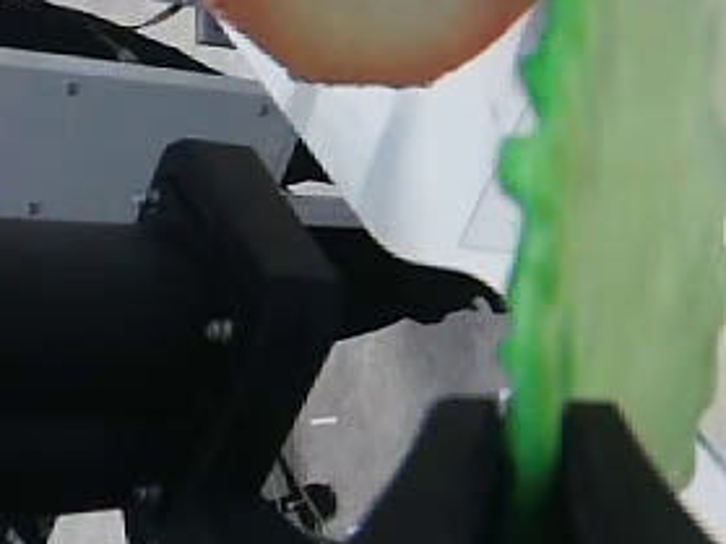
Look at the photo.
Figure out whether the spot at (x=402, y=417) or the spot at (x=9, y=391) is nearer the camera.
The spot at (x=9, y=391)
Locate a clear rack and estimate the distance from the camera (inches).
No clear rack in this image
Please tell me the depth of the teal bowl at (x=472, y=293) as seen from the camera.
Not found
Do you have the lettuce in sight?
Yes
